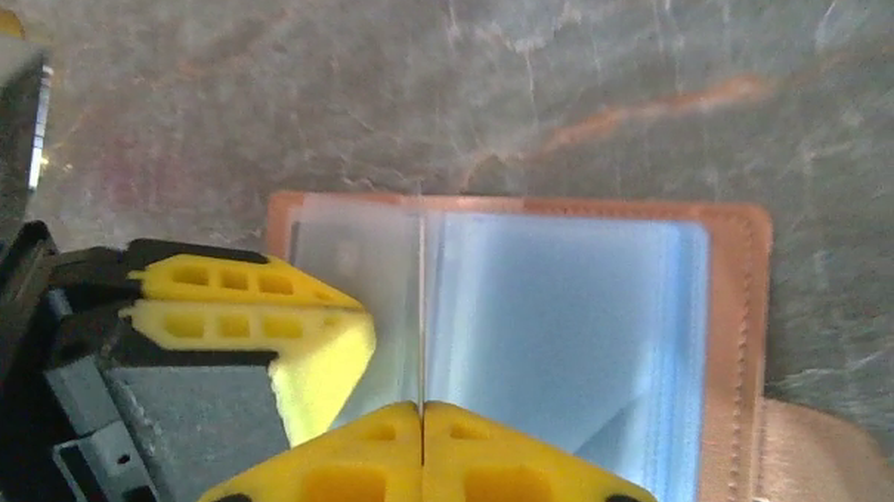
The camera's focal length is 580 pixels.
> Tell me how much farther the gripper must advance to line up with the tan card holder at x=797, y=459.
0.016 metres
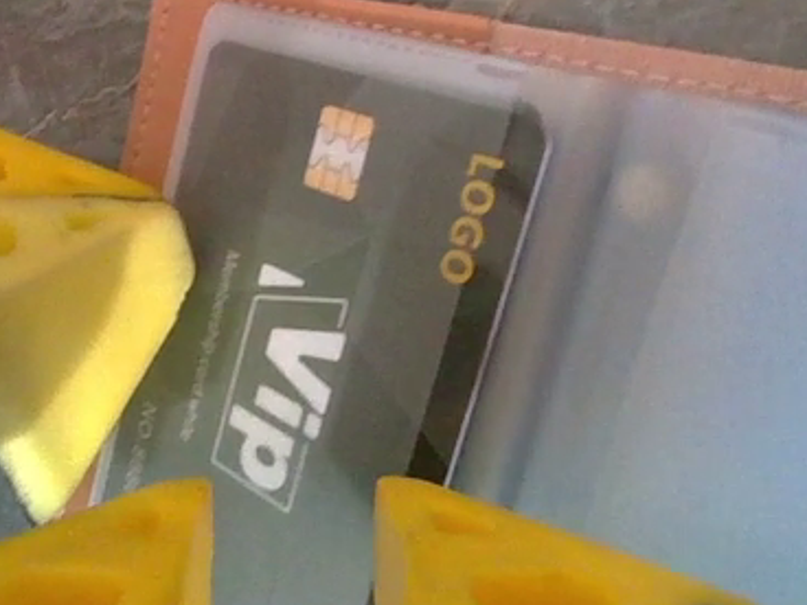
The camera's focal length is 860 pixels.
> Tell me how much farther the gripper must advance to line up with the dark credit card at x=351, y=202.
0.036 metres
